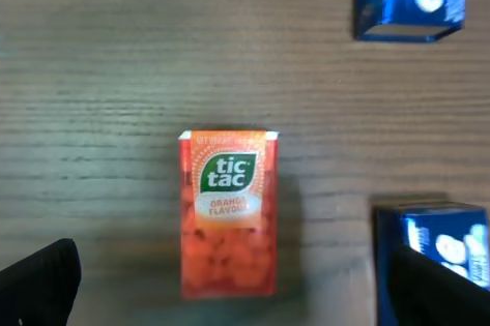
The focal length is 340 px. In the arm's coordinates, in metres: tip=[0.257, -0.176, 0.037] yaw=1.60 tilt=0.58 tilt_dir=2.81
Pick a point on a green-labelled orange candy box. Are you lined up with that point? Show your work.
Green-labelled orange candy box: pixel (228, 213)
Where the gripper would land: (215, 244)
Gap right in the image: about 0.004 m
Gap up in the image: about 0.011 m
Image right, in the arm's axes = (cos(yaw), sin(yaw)) = (cos(1.60), sin(1.60)) = (-0.029, 1.000)
Image up, in the arm's axes = (-sin(yaw), cos(yaw)) = (-1.000, -0.029)
Move = gap right * image right + gap up * image up = 0.004 * (-0.029, 1.000) + 0.011 * (-1.000, -0.029) = (-0.011, 0.004) m
New position = tip + move = (0.257, -0.176) + (-0.011, 0.004) = (0.246, -0.172) m
Length of the move = sqrt((-0.011)^2 + 0.004^2) = 0.012 m
Lined up (within 0.02 m)? 0.012 < 0.02, so yes
